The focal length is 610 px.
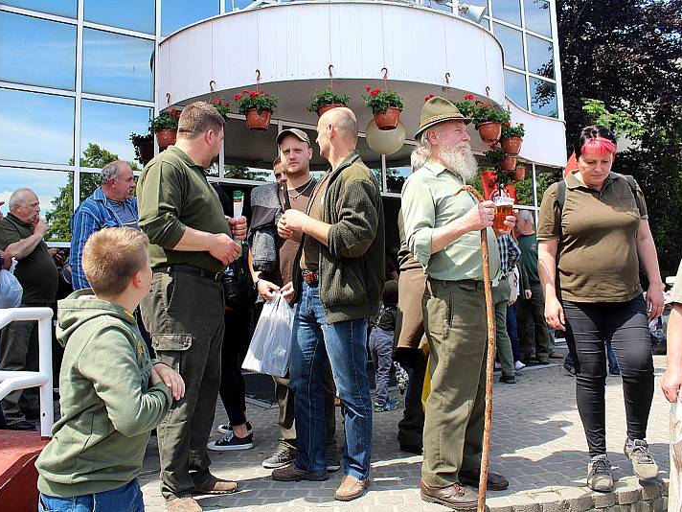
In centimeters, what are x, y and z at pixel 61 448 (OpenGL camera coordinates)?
(-99, -68, -216)

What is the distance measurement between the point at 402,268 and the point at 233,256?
55.1 inches

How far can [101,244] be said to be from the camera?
7.60 ft

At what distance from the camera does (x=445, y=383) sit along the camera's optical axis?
3.35 meters

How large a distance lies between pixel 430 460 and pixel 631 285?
1.64 metres

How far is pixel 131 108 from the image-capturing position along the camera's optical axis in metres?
8.64

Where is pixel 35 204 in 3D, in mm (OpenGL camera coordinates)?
(-2786, 468, -5559)

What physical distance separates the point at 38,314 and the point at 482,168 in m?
9.10

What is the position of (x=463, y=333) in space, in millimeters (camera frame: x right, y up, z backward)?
(677, -428, -3348)

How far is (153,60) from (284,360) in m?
6.45

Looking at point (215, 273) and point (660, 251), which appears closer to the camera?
point (215, 273)

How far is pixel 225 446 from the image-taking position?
15.4ft

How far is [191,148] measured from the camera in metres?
3.63

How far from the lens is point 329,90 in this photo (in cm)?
747

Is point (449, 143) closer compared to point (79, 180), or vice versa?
point (449, 143)

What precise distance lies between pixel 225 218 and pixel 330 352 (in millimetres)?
1055

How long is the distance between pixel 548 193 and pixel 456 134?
0.89m

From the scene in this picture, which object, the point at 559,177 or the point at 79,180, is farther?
the point at 559,177

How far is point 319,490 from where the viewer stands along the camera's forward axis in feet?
12.0

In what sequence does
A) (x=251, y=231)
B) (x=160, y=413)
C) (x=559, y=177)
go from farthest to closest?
(x=559, y=177) → (x=251, y=231) → (x=160, y=413)

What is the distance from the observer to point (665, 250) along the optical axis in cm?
1914

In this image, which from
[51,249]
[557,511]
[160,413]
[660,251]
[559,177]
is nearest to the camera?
[160,413]

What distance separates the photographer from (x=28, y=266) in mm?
5548
